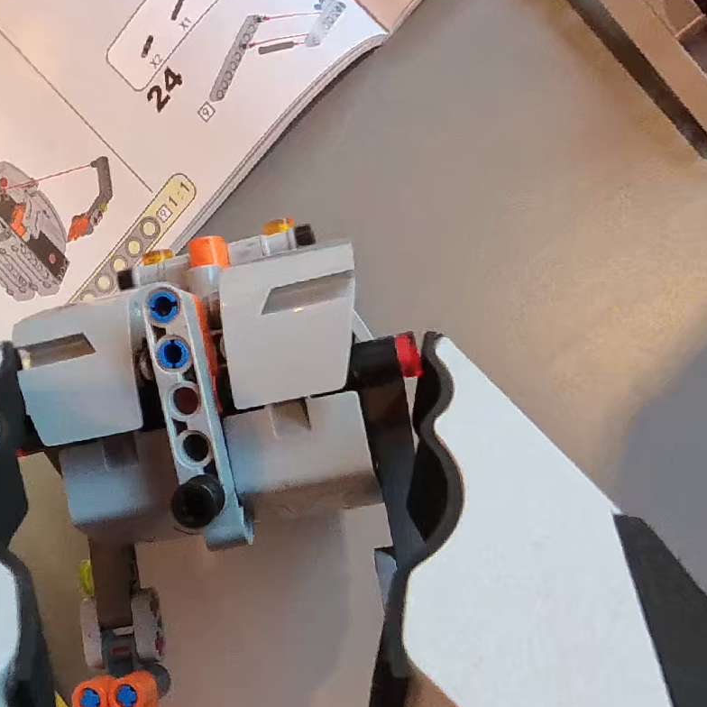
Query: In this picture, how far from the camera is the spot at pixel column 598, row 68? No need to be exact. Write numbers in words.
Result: Twenty-four centimetres.
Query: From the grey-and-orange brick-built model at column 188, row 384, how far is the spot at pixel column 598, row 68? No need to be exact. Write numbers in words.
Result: Eighteen centimetres.
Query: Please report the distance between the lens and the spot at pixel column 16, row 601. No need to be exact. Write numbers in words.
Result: Seven centimetres.
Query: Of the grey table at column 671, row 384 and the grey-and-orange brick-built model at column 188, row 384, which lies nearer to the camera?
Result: The grey-and-orange brick-built model.
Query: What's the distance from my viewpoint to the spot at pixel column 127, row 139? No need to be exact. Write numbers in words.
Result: Twenty-three centimetres.
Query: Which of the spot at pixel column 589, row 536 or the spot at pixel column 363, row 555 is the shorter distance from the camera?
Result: The spot at pixel column 589, row 536.
